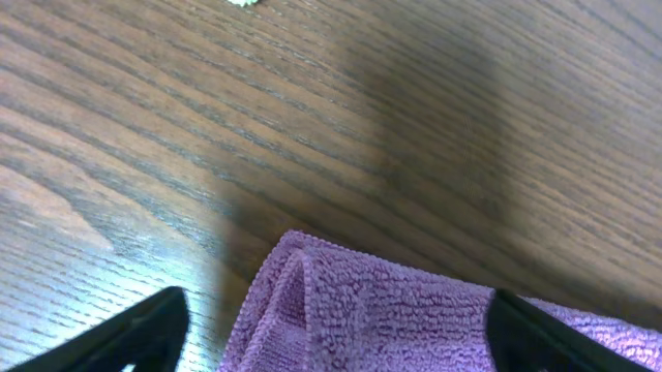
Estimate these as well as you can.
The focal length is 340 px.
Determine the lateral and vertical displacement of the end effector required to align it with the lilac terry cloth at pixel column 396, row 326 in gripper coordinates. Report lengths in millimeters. Go 24 mm right and 25 mm down.
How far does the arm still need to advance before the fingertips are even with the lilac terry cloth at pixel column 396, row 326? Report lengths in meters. 0.015 m ahead.
